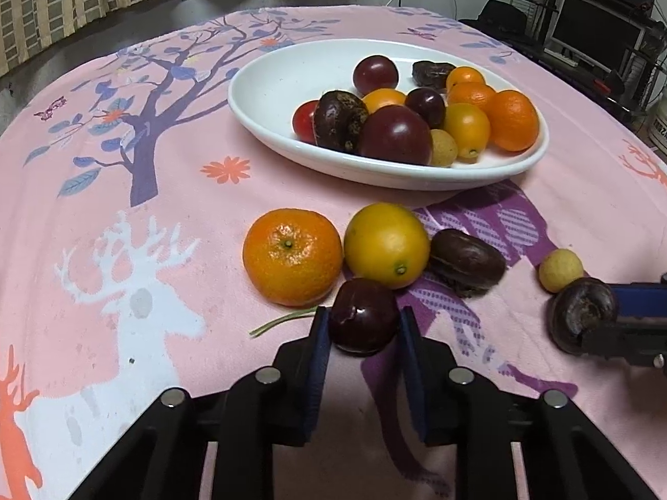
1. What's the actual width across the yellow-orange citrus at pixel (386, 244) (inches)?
Maybe 1.4 inches.
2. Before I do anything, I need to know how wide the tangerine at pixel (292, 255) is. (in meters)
Roughly 0.042 meters.
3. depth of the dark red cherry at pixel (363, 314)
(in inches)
Somewhere near 4.4 inches.
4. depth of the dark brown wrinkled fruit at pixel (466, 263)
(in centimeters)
Looks like 12.7 centimeters.
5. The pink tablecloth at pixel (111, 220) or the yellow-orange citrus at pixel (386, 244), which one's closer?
Closer: the yellow-orange citrus
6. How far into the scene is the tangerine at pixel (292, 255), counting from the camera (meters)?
Depth: 0.119 meters.
